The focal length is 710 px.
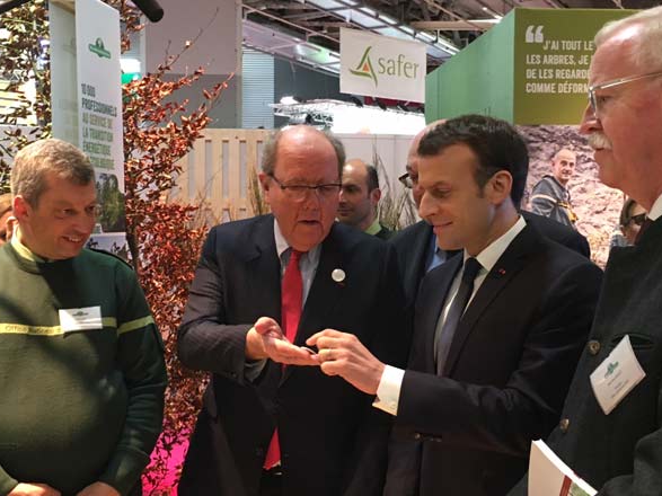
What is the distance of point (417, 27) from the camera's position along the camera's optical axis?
11167 mm

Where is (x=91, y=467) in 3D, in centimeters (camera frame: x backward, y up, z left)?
(-186, -58, 63)

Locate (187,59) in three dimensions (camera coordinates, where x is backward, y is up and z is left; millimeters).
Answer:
(-7748, 2074, 1573)

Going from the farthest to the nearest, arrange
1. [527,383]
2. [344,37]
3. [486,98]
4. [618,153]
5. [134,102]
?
[344,37]
[486,98]
[134,102]
[527,383]
[618,153]

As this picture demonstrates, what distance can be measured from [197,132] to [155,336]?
1.75 m

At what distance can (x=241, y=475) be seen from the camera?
187cm

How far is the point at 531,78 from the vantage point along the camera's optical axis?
4191mm

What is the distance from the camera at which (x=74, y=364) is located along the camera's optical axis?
1865 millimetres

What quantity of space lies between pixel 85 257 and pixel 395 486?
3.49 ft

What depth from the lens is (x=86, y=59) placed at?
2396 mm

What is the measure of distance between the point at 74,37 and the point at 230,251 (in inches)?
41.9

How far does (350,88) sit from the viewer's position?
308 inches

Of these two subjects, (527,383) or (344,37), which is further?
(344,37)

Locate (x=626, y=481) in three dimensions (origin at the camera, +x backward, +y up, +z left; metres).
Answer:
(-1.07, -0.35, -0.44)

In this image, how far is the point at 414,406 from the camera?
158 cm

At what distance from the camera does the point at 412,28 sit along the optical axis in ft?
36.8

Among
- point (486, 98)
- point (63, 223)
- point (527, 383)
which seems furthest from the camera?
point (486, 98)

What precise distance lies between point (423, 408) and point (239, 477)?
23.2 inches

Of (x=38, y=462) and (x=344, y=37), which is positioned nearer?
(x=38, y=462)

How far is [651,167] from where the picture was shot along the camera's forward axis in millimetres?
1224

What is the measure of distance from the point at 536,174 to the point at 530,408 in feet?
9.25

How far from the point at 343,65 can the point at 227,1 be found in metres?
1.58

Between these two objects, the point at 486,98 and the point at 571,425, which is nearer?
the point at 571,425
